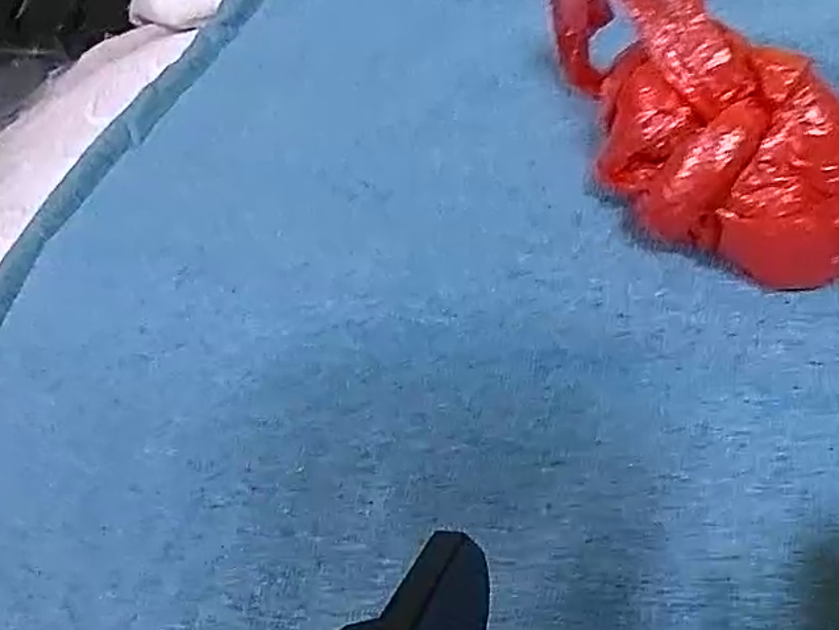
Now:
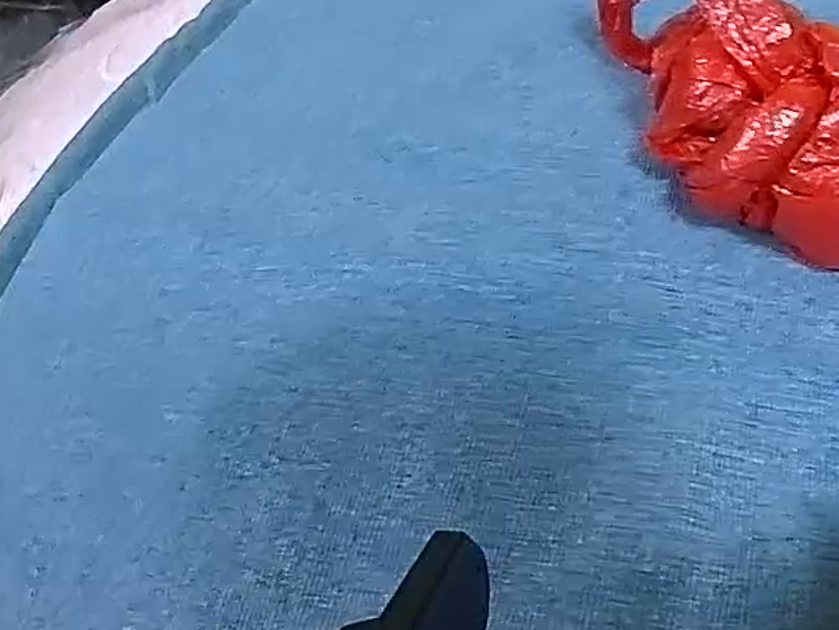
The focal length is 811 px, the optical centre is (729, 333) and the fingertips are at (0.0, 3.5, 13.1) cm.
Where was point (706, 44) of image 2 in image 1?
[649, 73]
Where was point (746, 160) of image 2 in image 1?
[689, 185]
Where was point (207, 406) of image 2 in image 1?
[182, 438]
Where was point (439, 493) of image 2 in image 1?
[399, 519]
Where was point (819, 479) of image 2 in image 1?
[767, 497]
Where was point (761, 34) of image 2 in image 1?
[701, 61]
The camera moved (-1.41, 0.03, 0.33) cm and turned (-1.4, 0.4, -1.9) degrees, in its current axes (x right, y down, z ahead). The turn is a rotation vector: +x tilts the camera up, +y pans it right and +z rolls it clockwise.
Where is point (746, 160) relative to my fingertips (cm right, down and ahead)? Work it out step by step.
In image 1: (689, 185)
Lens distortion: small
With the camera's turn undone = (689, 185) rotated by (1.4, -0.4, 1.9) degrees = (688, 163)
Disparity in x = 688 - 746 = -58 px
Pixels from centre = 688 - 729 = -41 px
Depth = (focal length * move right - pixels from centre * move ahead) / disparity = (811 * (-1.41) - (-41) * 0.33) / (-58) = (-1143.51 - (-13.53)) / (-58) = -1129.98 / (-58) = 19.5 cm
Right of the camera = (x - centre x) * depth / focal length = (746 - 729) * 19.5 / 811 = 0.4 cm
Down from the camera = (y - centre y) * depth / focal length = (160 - 333) * 19.5 / 811 = -4.2 cm
Offset = (right, down, depth) - fingertips = (0.4, -4.2, 19.5) - (0.0, 3.5, 13.1) = (0.4, -7.7, 6.4) cm
Between the fingers? no
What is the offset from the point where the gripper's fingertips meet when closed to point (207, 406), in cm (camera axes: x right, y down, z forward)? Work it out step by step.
In image 1: (182, 438)
Lens distortion: too large to triangulate
Depth ≈ 17.3 cm
Right of the camera ≈ -13.2 cm
Down from the camera ≈ 1.8 cm
Offset = (right, down, depth) - fingertips = (-13.2, 1.8, 17.3) - (0.0, 3.5, 13.1) = (-13.2, -1.7, 4.2) cm
Between the fingers? no
